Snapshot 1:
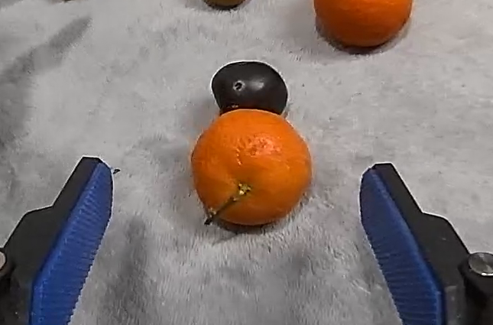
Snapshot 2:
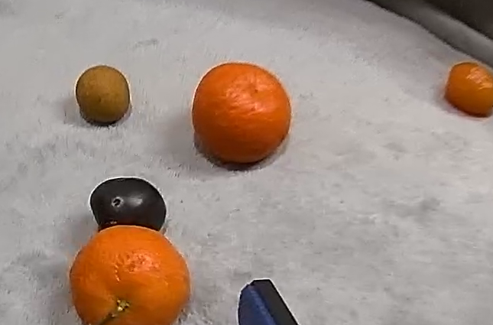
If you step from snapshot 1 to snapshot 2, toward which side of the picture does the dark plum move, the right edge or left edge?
Left edge.

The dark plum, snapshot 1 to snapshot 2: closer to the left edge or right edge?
Left edge.

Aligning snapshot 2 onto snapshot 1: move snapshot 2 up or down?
Up.

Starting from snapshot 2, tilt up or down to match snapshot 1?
Down.

